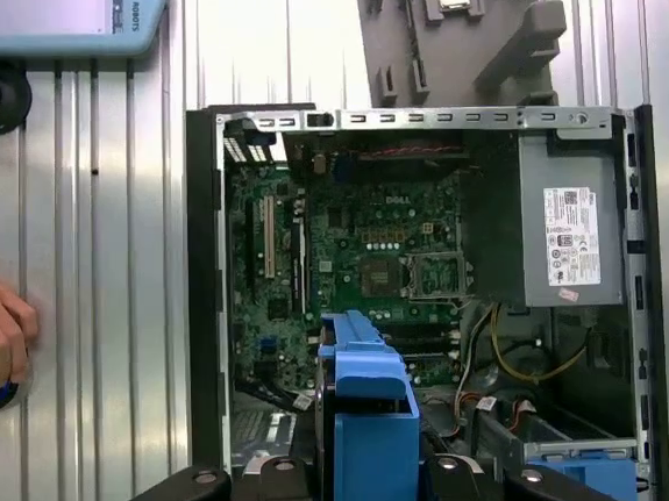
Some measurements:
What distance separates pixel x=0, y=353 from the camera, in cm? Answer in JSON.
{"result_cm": 43.9}
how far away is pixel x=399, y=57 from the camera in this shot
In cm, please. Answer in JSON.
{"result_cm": 52.4}
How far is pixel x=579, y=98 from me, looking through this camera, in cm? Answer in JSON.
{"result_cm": 54.1}
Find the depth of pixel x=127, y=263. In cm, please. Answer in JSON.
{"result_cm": 50.5}
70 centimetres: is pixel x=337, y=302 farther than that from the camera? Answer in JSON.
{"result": false}
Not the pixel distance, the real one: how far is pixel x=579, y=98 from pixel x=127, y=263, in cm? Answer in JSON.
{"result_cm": 55.2}
